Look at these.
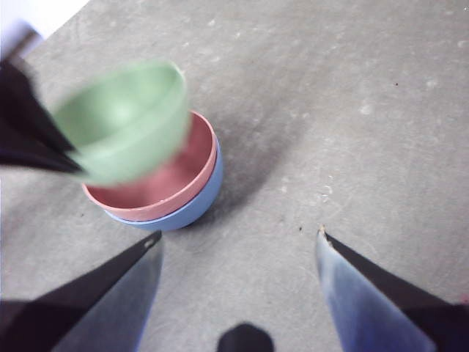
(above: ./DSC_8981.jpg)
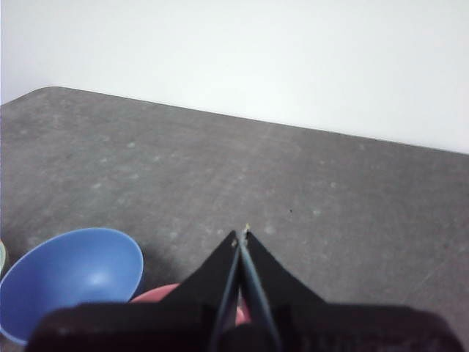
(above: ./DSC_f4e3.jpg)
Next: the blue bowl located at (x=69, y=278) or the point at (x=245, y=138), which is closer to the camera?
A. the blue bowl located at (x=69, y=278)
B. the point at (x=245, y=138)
A
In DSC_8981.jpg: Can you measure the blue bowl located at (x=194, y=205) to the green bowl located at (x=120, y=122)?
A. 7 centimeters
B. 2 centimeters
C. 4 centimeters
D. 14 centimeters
D
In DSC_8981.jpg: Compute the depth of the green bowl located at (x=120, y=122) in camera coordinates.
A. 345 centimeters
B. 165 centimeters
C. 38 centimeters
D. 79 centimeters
C
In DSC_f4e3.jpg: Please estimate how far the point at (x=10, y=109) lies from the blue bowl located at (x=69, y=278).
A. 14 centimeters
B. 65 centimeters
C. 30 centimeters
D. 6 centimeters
B
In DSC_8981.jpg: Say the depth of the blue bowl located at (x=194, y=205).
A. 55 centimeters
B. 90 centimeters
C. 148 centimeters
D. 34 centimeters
D
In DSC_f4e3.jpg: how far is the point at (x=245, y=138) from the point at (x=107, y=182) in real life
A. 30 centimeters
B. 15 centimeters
A
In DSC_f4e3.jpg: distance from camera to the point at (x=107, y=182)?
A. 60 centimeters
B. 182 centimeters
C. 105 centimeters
A
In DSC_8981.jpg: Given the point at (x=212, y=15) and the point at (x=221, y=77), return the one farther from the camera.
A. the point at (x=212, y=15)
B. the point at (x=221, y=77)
A
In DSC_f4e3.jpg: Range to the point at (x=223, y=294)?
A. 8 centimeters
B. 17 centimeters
A
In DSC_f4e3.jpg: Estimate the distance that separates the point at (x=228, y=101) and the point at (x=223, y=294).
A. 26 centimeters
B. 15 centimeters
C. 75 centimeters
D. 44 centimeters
C
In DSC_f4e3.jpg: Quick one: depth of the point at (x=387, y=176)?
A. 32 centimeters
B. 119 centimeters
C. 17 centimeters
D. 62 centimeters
D
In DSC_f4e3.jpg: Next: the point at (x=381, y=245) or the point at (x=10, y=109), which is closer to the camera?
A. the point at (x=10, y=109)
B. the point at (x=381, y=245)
B
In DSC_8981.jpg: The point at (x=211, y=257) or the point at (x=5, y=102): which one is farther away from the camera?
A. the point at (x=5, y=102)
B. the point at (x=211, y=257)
B
